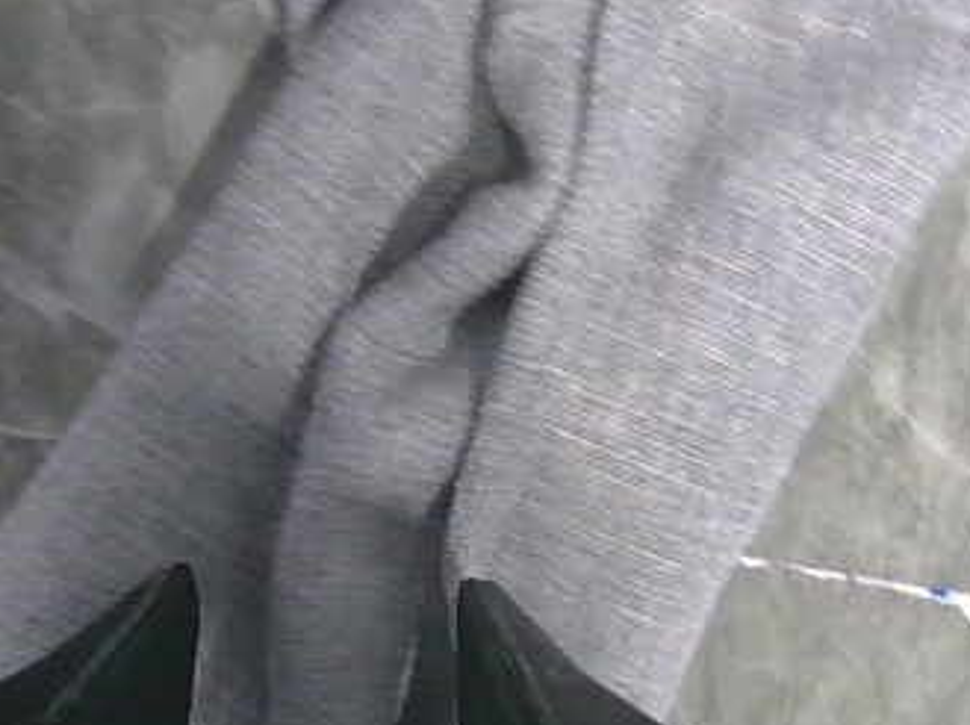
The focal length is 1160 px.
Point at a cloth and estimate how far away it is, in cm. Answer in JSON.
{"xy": [523, 293], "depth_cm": 14.9}
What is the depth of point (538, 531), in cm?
15.6
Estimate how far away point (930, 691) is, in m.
0.22
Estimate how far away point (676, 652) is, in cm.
16.8
